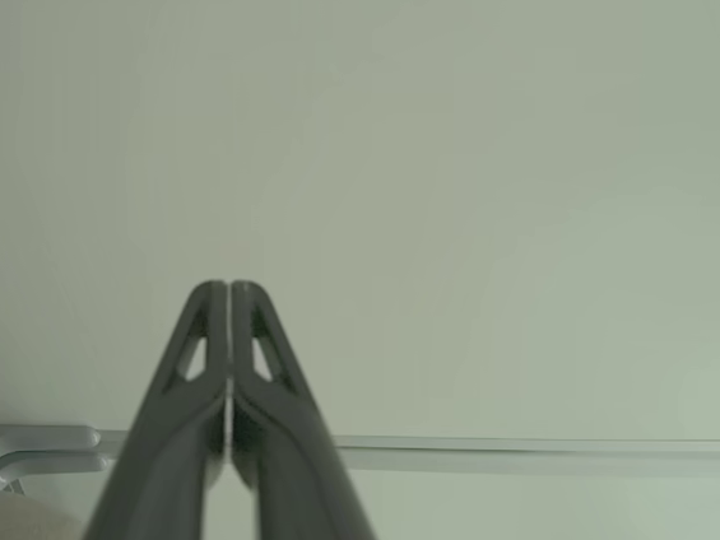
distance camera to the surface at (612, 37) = 567 mm.
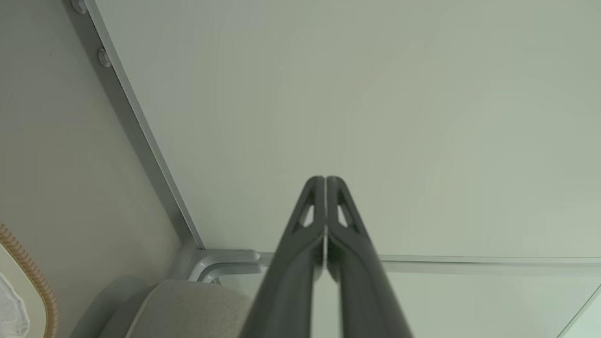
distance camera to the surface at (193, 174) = 748 mm.
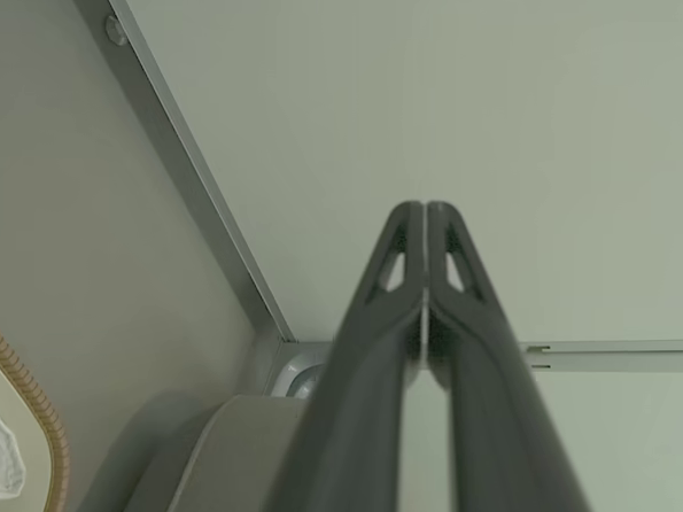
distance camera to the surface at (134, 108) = 744 mm.
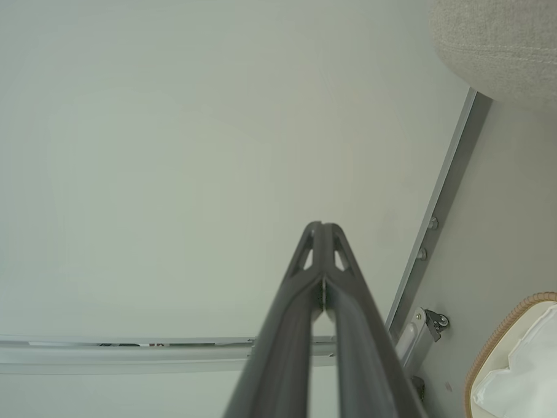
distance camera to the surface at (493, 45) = 208 mm.
